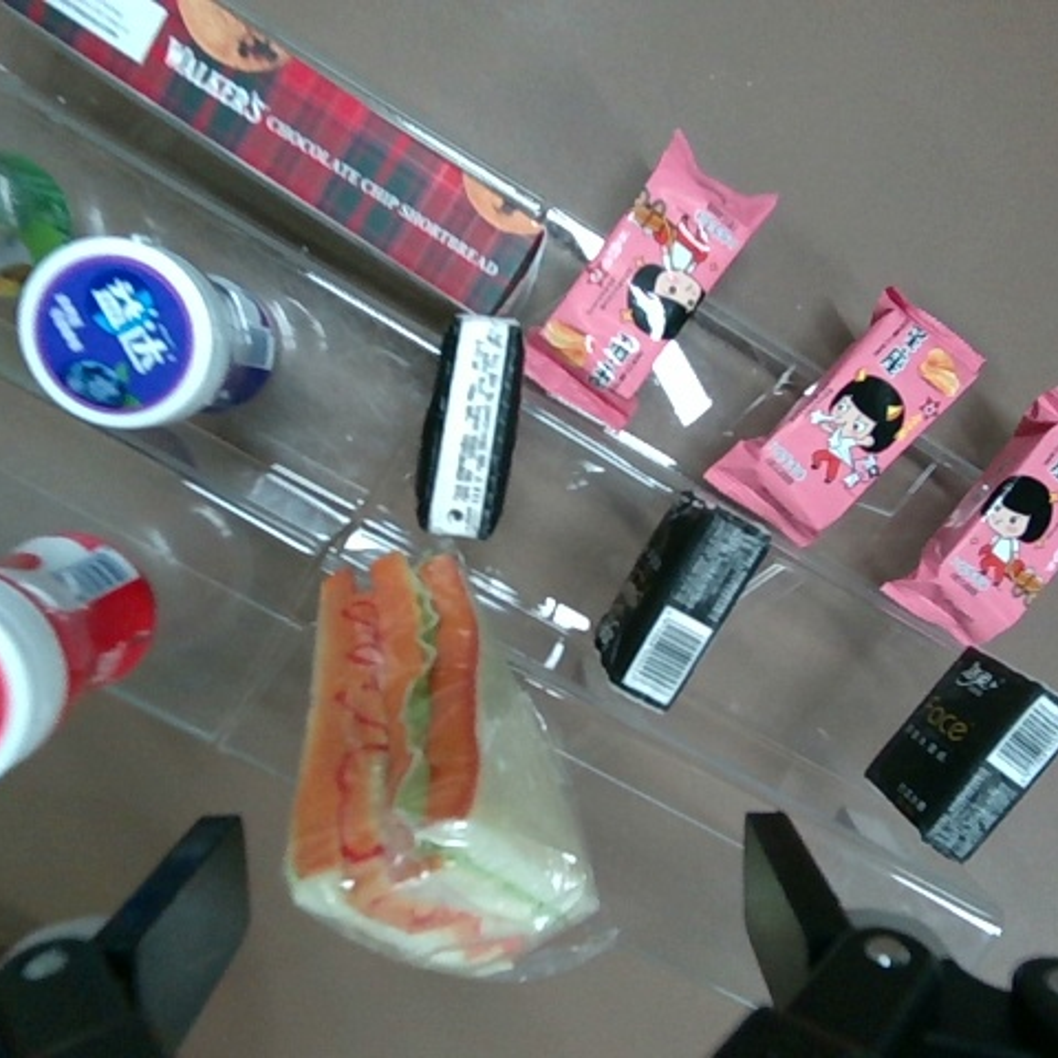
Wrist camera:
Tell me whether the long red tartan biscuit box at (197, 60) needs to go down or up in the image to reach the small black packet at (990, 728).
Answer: down
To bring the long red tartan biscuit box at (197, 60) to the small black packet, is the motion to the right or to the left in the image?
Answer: right
